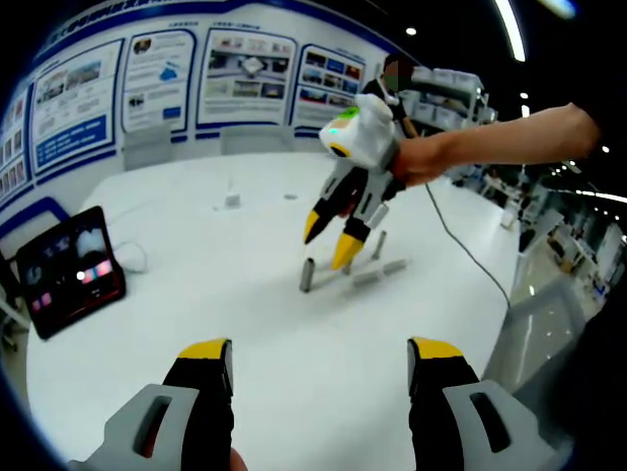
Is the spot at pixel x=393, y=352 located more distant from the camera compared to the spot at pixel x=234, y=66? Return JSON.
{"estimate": false}
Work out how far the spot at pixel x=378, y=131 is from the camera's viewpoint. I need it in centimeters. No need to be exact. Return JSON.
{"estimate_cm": 19}
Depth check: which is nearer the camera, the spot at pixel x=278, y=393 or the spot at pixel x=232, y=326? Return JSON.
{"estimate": "spot at pixel x=278, y=393"}
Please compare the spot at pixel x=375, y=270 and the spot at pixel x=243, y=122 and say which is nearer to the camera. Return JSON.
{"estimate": "spot at pixel x=375, y=270"}
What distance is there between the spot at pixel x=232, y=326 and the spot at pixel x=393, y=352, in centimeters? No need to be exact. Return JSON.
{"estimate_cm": 21}
